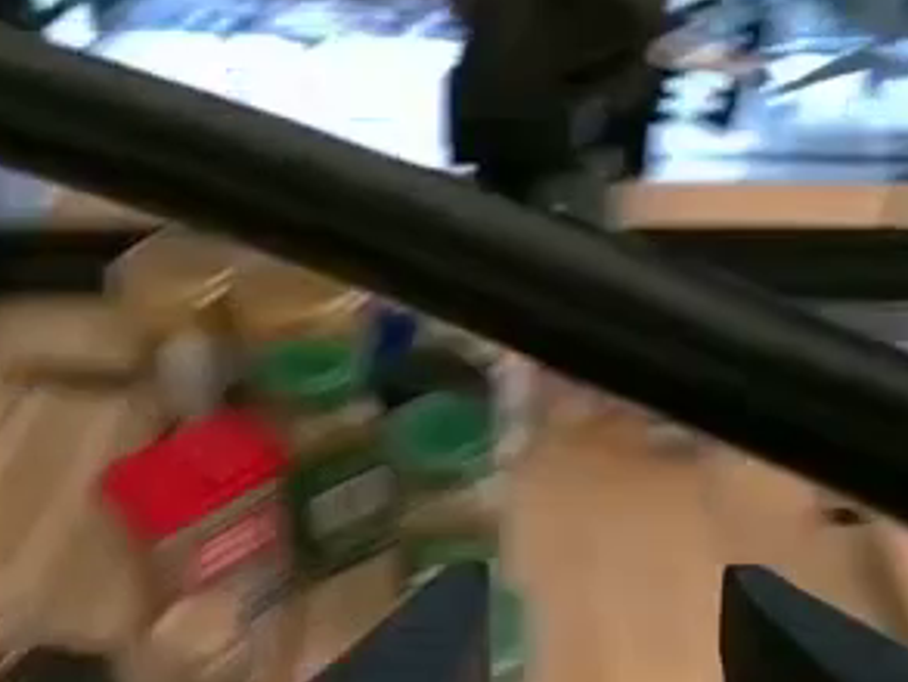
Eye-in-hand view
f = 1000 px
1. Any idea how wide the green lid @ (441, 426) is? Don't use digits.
thirty-nine millimetres
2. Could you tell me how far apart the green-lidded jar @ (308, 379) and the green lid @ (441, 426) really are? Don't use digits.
sixty-three millimetres
